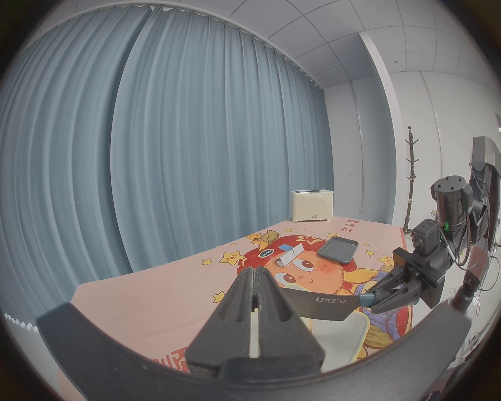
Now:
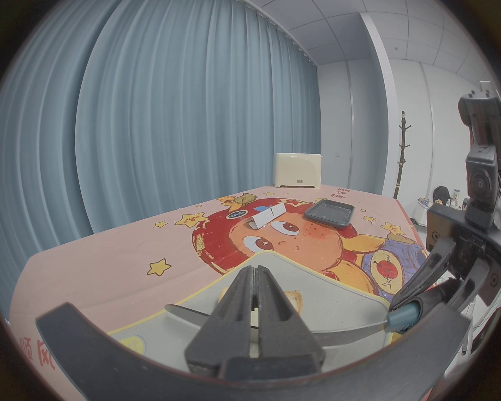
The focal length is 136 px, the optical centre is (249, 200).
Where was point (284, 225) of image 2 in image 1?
[302, 263]
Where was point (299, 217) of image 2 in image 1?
[313, 254]
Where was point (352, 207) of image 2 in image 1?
[357, 243]
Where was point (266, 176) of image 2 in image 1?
[283, 204]
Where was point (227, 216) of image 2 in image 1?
[259, 255]
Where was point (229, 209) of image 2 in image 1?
[259, 248]
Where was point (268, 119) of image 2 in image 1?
[283, 150]
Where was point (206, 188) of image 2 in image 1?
[229, 218]
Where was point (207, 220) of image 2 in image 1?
[244, 258]
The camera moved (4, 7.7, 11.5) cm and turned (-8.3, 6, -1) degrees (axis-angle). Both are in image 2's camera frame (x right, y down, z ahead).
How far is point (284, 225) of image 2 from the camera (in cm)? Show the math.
In image 1: (302, 263)
Lens distortion: too large to triangulate
Estimated depth ≈ 28.6 cm
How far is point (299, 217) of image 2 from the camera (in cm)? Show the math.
In image 1: (313, 254)
Lens distortion: too large to triangulate
Estimated depth ≈ 32.3 cm
